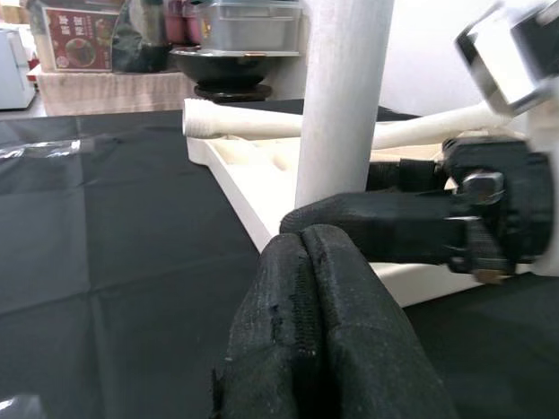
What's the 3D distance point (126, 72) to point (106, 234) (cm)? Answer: 99.3
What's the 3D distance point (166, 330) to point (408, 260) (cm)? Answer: 15.3
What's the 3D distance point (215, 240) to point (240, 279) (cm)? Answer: 5.6
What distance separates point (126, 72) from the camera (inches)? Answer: 44.5
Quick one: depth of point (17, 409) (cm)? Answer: 17.0
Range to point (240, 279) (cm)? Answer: 26.0
